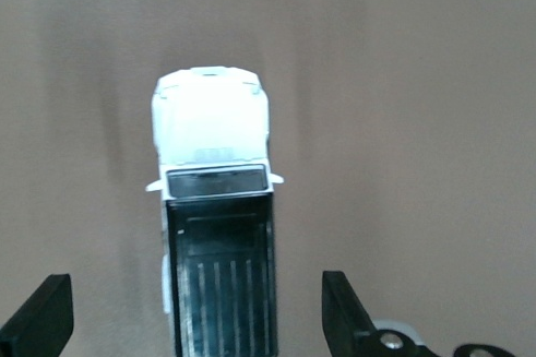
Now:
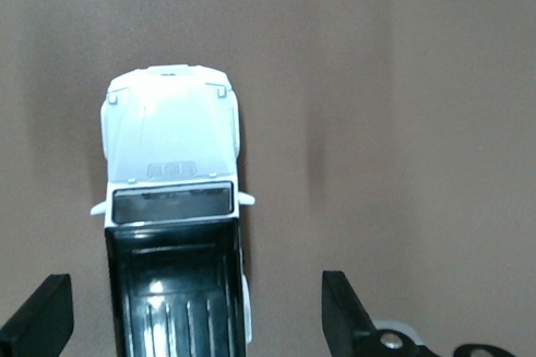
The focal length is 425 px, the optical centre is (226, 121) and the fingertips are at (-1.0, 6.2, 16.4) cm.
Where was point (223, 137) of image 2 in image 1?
[256, 127]
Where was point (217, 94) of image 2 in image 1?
[252, 91]
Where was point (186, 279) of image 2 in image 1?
[229, 242]
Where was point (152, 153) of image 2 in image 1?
[198, 140]
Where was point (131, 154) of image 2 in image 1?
[181, 141]
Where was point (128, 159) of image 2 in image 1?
[178, 146]
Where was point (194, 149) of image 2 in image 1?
[233, 137]
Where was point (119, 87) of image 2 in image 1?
[169, 85]
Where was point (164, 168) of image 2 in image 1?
[207, 153]
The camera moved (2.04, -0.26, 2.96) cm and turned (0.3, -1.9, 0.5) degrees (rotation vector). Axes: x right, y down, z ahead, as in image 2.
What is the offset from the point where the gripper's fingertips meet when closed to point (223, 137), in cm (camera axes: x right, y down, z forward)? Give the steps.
Same point in image 1: (256, 127)
Lens distortion: small
Without the rotation = (256, 127) rotated by (-0.3, 1.9, -0.5) degrees = (270, 129)
Shift in x = 270 - 223 = 47 px
Pixels from centre = 270 - 226 = 44 px
Depth = (focal length × move right - pixels from centre × move ahead) / shift = (425 × 2.04 - 44 × 2.96) / 47 = (867 - 130.24) / 47 = 736.76 / 47 = 15.7 cm
Right of the camera = (x - centre x) × depth / focal length = (223 - 226) × 15.7 / 425 = -0.1 cm
Down from the camera = (y - centre y) × depth / focal length = (137 - 121) × 15.7 / 425 = 0.6 cm
From the fingertips = (right, down, depth) - fingertips = (-0.1, 0.6, 15.7) - (-1.0, 6.2, 16.4) = (0.9, -5.6, -0.7) cm
Between the fingers? no
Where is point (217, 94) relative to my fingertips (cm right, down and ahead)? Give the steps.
Same point in image 1: (252, 91)
Lens distortion: small
Without the rotation = (252, 91) rotated by (-0.3, 1.9, -0.5) degrees = (266, 93)
Shift in x = 266 - 217 = 49 px
Pixels from centre = 266 - 226 = 40 px
Depth = (focal length × move right - pixels from centre × move ahead) / shift = (425 × 2.04 - 40 × 2.96) / 49 = (867 - 118.4) / 49 = 748.6 / 49 = 15.3 cm
Right of the camera = (x - centre x) × depth / focal length = (217 - 226) × 15.3 / 425 = -0.3 cm
Down from the camera = (y - centre y) × depth / focal length = (94 - 121) × 15.3 / 425 = -1.0 cm
From the fingertips = (right, down, depth) - fingertips = (-0.3, -1.0, 15.3) - (-1.0, 6.2, 16.4) = (0.7, -7.2, -1.1) cm
Between the fingers? no
